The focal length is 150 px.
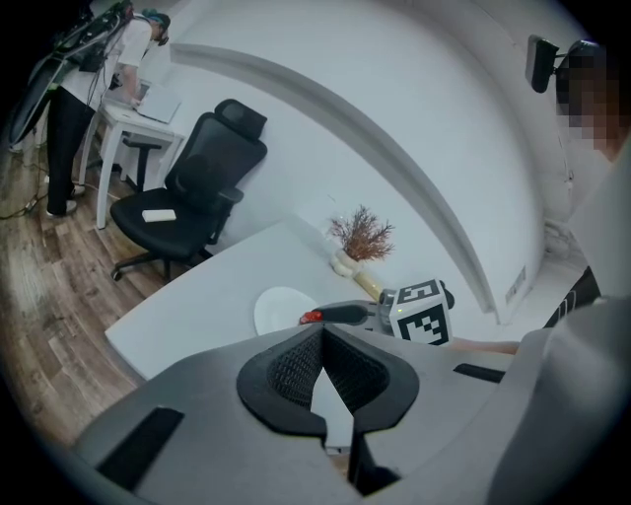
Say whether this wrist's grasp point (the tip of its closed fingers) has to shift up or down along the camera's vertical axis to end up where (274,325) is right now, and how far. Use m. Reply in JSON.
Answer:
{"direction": "down", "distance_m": 0.049}

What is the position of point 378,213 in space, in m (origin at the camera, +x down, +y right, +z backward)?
(-0.263, 0.412, -0.964)

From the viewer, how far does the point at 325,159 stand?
0.854m

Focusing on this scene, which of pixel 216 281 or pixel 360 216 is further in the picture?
pixel 360 216

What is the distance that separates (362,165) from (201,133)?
1044 mm

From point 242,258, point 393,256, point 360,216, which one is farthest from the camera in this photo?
point 393,256

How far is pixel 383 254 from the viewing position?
0.527 meters

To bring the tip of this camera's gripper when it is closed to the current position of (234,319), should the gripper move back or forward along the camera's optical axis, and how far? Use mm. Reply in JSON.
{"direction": "forward", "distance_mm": 53}

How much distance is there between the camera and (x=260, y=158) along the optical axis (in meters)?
0.819

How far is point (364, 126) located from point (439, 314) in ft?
3.449

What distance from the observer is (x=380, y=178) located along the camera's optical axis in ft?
2.904

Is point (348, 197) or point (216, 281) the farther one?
point (348, 197)

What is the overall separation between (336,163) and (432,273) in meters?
1.191

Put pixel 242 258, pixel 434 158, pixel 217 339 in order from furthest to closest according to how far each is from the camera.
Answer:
pixel 434 158 → pixel 242 258 → pixel 217 339

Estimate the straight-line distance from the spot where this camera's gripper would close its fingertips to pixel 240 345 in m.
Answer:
0.065

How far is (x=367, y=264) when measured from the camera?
3.595 feet

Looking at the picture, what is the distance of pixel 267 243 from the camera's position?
39.0 cm

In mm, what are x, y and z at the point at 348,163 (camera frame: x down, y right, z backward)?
(-567, 195, -860)

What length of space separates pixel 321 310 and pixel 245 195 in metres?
0.985

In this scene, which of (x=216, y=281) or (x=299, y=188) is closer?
(x=216, y=281)

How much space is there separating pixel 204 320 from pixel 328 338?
14.2 cm

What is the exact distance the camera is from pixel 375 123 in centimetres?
65.4

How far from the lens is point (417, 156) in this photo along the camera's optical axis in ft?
2.292

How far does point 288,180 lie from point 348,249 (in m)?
0.658

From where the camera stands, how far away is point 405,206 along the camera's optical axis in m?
0.941

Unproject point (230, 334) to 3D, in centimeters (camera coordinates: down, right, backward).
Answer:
(9.5, -10.1, -14.3)

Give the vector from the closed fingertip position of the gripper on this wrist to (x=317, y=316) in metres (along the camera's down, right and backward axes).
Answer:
(0.050, -0.008, -0.117)
